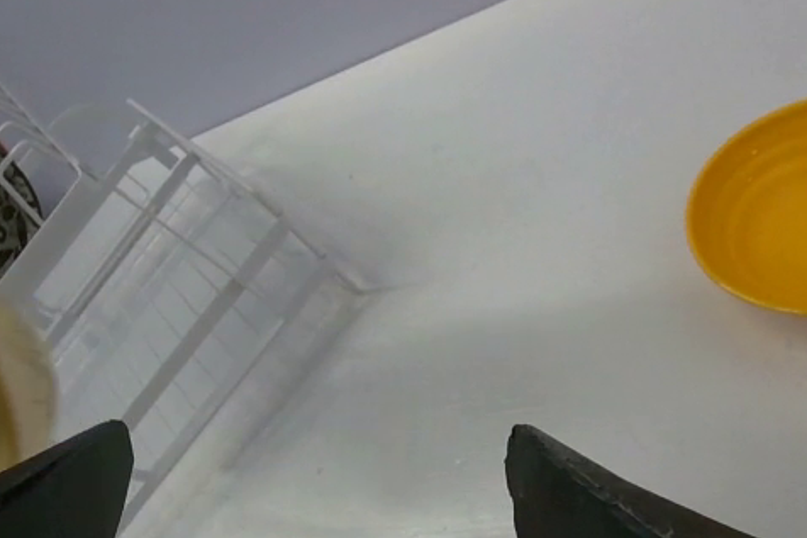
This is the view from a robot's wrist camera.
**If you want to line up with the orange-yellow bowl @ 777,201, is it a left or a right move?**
To grasp the orange-yellow bowl @ 777,201, the jaws have to slide right.

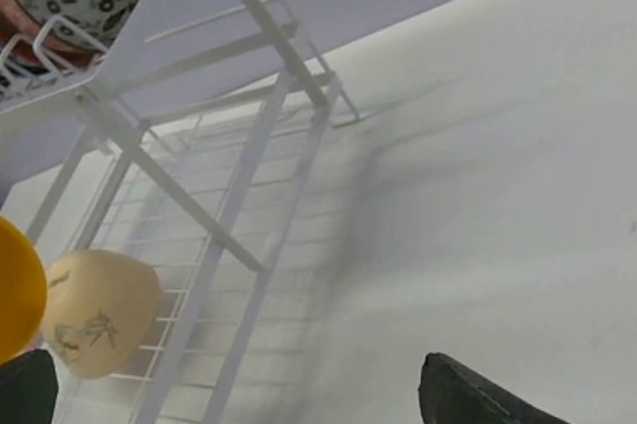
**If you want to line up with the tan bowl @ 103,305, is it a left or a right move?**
To grasp the tan bowl @ 103,305, the jaws have to slide left.

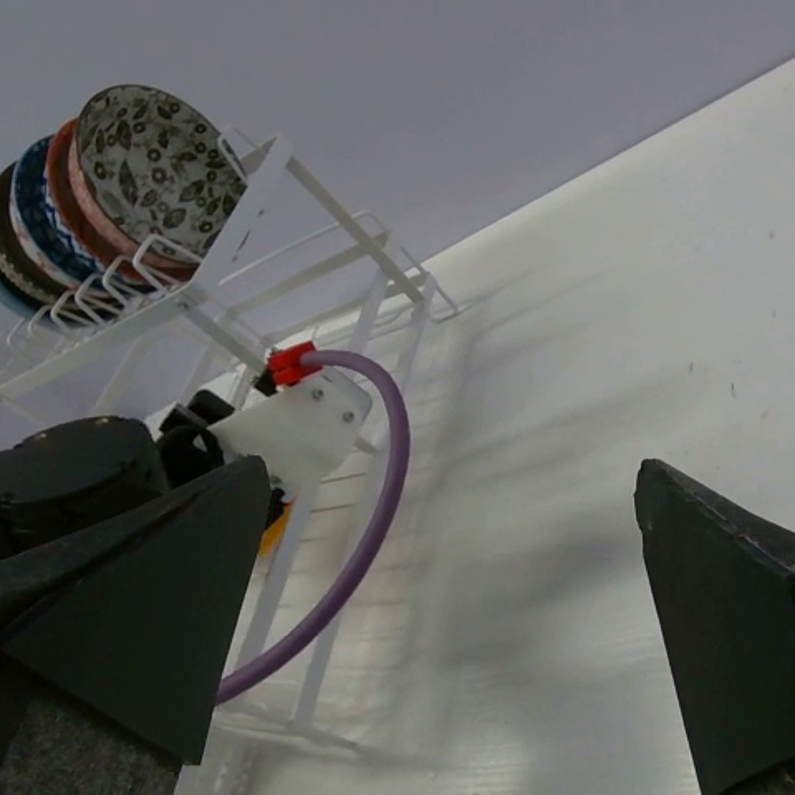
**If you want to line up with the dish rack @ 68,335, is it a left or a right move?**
To grasp the dish rack @ 68,335, the jaws have to slide left.

